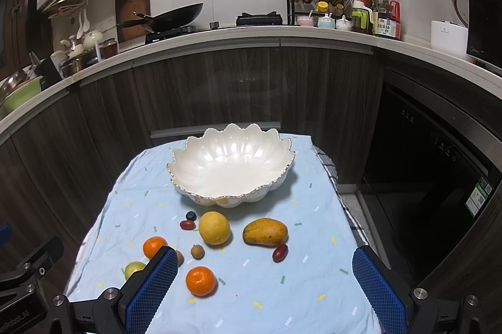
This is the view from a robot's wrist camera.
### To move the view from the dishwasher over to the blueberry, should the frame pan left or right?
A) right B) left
B)

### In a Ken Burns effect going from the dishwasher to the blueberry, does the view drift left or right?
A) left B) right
A)

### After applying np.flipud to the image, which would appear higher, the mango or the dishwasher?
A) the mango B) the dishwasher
A)

